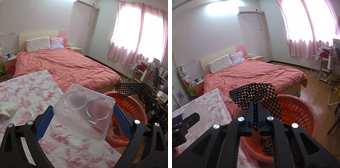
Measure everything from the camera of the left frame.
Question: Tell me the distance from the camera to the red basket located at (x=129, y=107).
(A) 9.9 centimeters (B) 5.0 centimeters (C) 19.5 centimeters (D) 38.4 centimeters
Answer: (D)

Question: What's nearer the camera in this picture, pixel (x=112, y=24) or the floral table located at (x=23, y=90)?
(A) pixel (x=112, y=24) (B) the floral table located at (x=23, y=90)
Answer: (B)

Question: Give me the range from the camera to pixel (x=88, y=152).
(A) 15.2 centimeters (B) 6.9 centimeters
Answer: (A)

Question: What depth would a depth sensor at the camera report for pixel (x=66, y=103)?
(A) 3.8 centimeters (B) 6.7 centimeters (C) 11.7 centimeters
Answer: (C)

